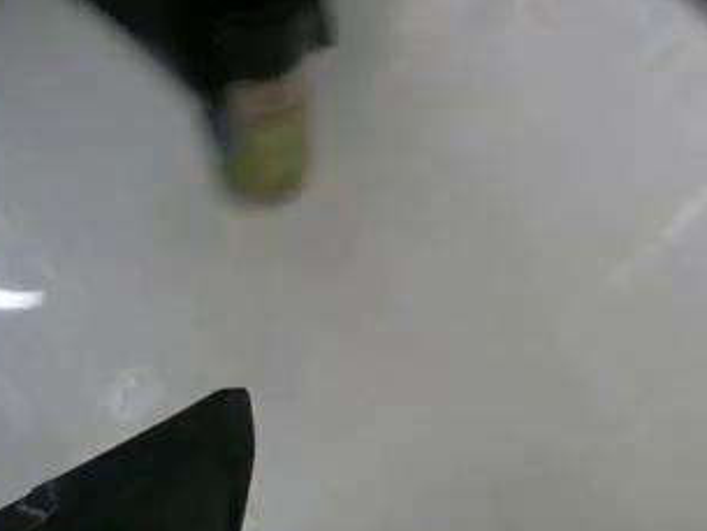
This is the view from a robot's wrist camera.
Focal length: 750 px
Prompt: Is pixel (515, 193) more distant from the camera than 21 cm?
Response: Yes

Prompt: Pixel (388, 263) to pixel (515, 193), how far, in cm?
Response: 8.9 cm

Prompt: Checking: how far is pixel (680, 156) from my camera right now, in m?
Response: 0.454 m

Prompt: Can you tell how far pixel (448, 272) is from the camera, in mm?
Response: 424 mm

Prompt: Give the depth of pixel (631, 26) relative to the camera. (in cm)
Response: 49.7 cm

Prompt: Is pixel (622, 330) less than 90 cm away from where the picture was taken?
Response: Yes

